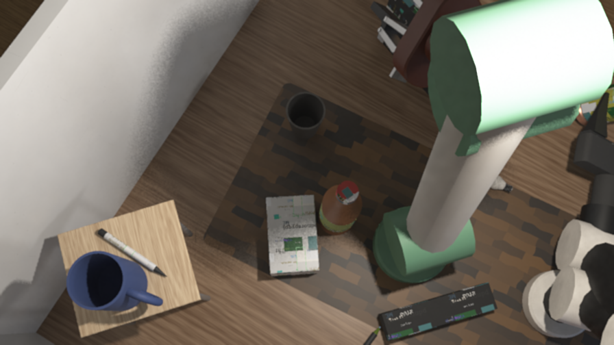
Identify whichever of the pen at (130, 251) and the bulb at (501, 185) lies farther from the camera.
Answer:
the bulb
how about the mug at (105, 283), is it farther than 36 centimetres from the camera
Return a boolean.
Answer:
true
So how far away from us is the spot at pixel (607, 3) in this picture?
Answer:
205.7 centimetres
depth of the box at (292, 235)
Answer:
99.2 centimetres
Range to the spot at pixel (249, 313)?
Answer:
103.0 centimetres
Could you estimate how far the spot at pixel (163, 7) is from the camera?
Answer:
81.6 centimetres
